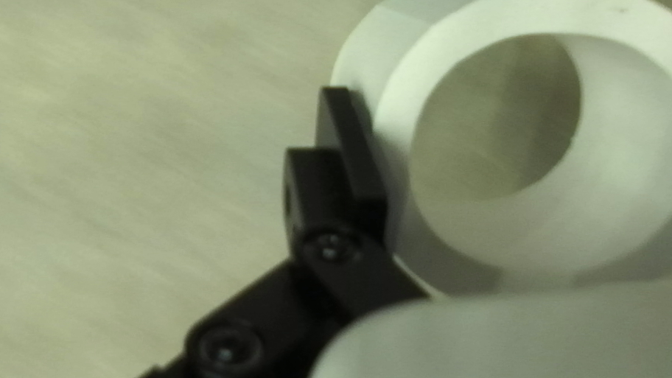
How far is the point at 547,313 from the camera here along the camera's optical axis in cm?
8.6

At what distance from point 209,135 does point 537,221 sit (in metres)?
0.09

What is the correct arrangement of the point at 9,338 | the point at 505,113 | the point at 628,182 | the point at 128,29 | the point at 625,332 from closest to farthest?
the point at 625,332
the point at 628,182
the point at 128,29
the point at 9,338
the point at 505,113

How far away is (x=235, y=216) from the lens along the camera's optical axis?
237 millimetres

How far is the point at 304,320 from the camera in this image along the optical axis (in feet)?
0.36

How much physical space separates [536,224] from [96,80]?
11.6 cm

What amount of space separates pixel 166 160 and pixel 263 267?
48 mm

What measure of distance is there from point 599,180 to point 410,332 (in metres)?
0.11

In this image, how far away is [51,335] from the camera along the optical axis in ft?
0.76

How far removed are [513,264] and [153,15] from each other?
0.365 feet

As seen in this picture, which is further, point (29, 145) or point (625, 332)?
point (29, 145)

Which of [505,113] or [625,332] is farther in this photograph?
[505,113]

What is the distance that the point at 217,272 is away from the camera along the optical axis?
24.2cm

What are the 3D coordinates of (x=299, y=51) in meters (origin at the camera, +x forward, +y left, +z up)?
(0.223, 0.010, 0.039)

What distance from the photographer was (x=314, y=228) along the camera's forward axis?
0.391ft

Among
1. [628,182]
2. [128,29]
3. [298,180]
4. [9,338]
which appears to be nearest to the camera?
[298,180]

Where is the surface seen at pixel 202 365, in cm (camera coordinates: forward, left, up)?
(10.0, 1.7, -2.2)

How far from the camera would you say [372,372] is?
79mm

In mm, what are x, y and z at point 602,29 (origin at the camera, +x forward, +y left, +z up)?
(145, -46, 28)

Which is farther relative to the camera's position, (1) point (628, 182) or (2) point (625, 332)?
(1) point (628, 182)

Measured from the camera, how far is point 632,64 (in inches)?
6.33

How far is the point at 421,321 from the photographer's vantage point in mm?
84

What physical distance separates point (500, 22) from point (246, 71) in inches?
3.73
